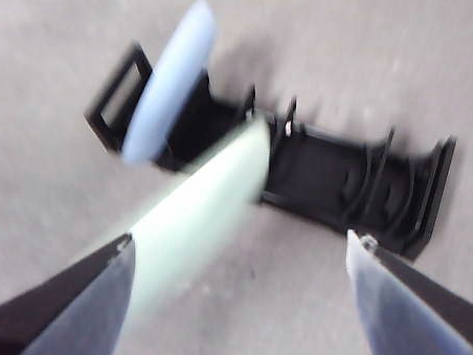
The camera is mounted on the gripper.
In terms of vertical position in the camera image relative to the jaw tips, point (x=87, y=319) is further down.
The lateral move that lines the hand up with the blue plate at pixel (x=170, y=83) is 7.6cm to the left.
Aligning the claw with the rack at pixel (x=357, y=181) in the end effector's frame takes 12.7cm to the right and 15.8cm down.
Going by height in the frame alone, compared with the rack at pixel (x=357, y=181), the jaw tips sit lower.
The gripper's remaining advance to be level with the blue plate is 33.1cm.
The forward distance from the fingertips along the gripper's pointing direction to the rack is 38.9cm.
